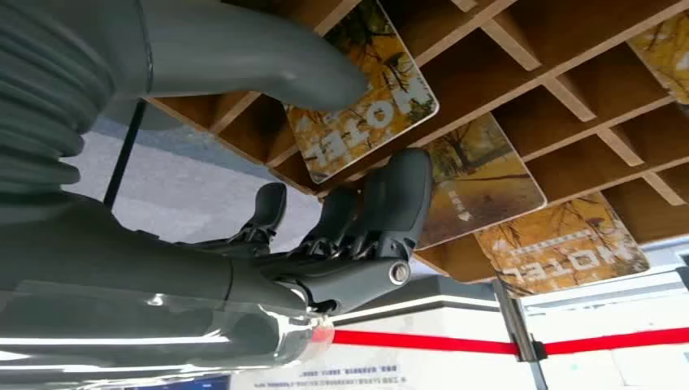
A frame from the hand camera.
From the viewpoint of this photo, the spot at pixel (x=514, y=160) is 15 centimetres away.
